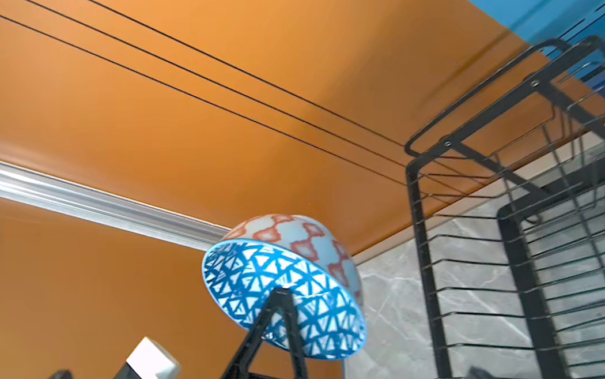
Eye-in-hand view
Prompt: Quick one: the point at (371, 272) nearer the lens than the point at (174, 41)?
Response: No.

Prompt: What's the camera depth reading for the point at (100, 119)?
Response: Approximately 54.7 centimeters.

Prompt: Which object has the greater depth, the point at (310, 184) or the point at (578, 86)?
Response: The point at (310, 184).

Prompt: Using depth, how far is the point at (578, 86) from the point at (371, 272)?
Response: Approximately 47.7 centimeters.

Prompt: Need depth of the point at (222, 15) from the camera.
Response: Approximately 41.4 centimeters.

